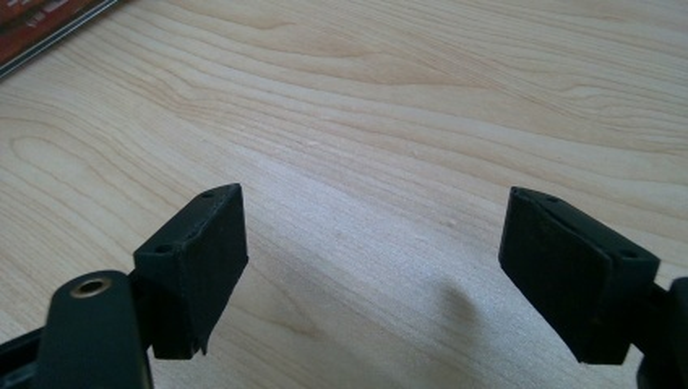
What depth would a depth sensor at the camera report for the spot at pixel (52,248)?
12.3 centimetres

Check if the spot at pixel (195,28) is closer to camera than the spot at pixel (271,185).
no

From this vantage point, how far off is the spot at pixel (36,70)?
17.3 centimetres

